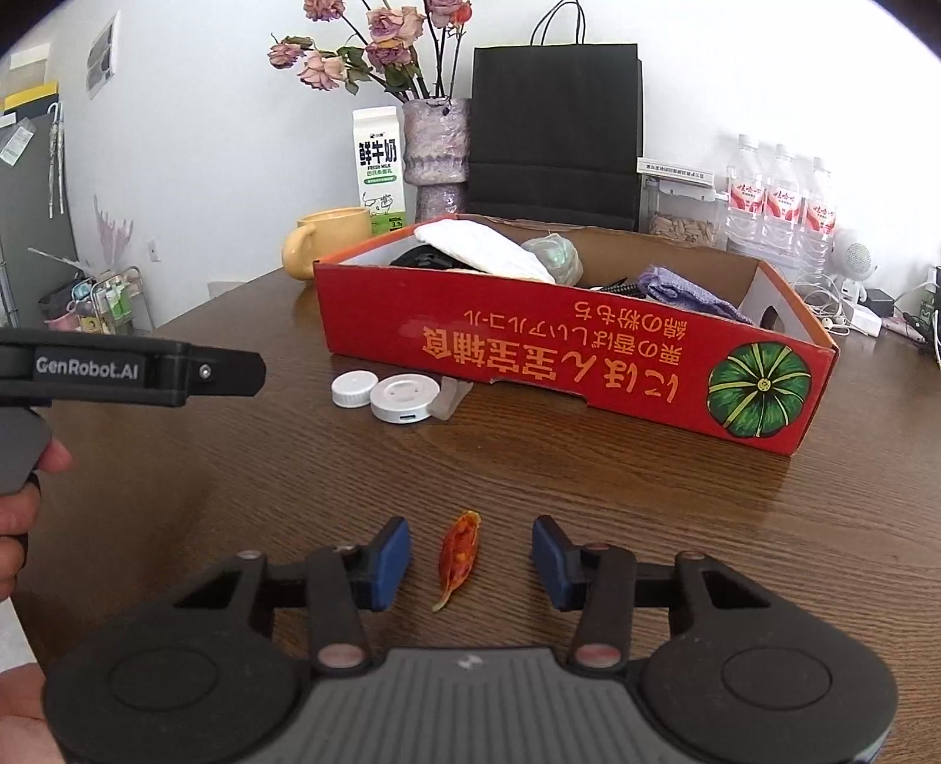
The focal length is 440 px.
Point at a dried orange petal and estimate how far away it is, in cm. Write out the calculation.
Location: (459, 556)
Opposite edges: (438, 558), (474, 566)
Span in pixels = √((474 − 438)² + (566 − 558)²) = 37 px
Actual span ≈ 1.4 cm
Distance = focal length × actual span ÷ span in pixels = 440 × 1.4 ÷ 37 = 16.6 cm
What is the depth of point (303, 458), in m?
0.219
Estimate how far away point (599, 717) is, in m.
0.043
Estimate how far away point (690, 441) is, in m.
0.223
